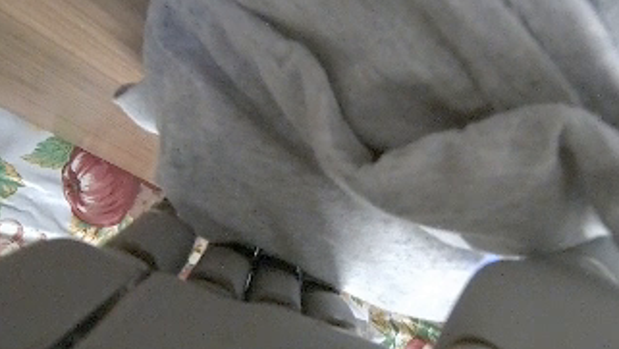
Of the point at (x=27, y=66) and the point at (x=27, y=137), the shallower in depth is the point at (x=27, y=66).
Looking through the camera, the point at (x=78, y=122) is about 30.0 cm away.
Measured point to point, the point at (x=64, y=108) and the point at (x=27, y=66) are 4.7 cm apart.
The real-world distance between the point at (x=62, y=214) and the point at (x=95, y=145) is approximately 6.4 cm.
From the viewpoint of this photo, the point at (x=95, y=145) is 33.7 cm away.
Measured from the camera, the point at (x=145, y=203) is 39.6 cm away.
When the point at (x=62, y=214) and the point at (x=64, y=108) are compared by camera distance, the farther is the point at (x=62, y=214).
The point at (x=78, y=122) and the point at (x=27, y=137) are 7.2 cm apart.
